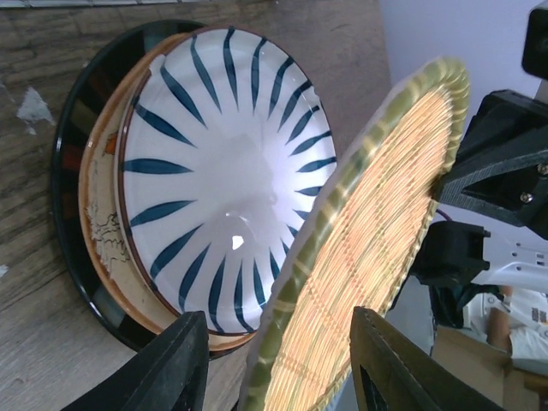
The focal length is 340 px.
Query: Can you tell if the spot at (205, 155) is more than 0.1 metres away from the camera?
A: No B: Yes
Result: B
Query: How far back from the lens is the spot at (110, 267)?
A: 0.154 metres B: 0.032 metres C: 0.070 metres D: 0.015 metres
Result: A
Query: Which one is deeper in the image, the spot at (136, 312) or the spot at (194, 70)?
A: the spot at (136, 312) B: the spot at (194, 70)
Result: B
Query: distance camera the spot at (143, 198)
A: 0.289 metres B: 0.104 metres C: 0.173 metres
Result: C
Query: From the camera, how far is the spot at (155, 256)?
A: 0.090 metres B: 0.179 metres
Result: B
